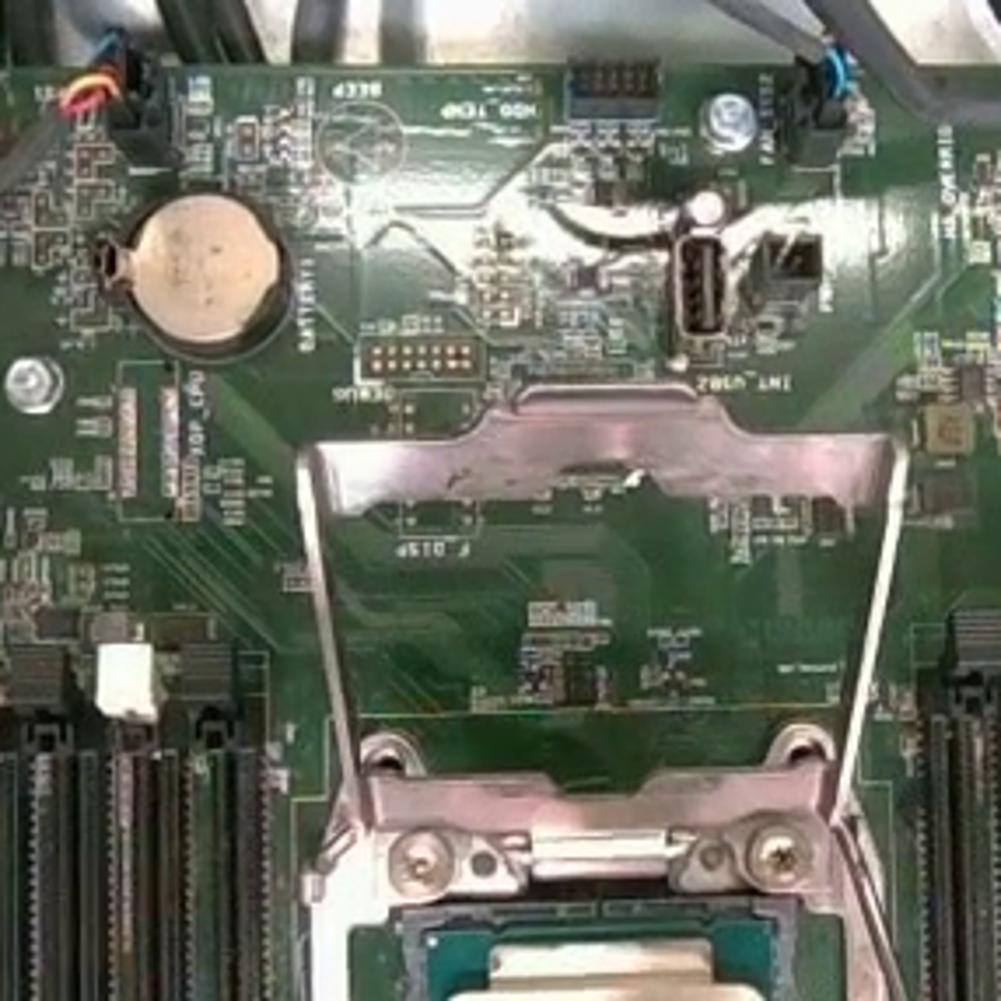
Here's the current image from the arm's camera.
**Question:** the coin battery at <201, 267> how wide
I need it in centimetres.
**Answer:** That'd be about 2.3 centimetres.

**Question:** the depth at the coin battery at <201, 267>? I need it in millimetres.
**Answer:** Around 181 millimetres.

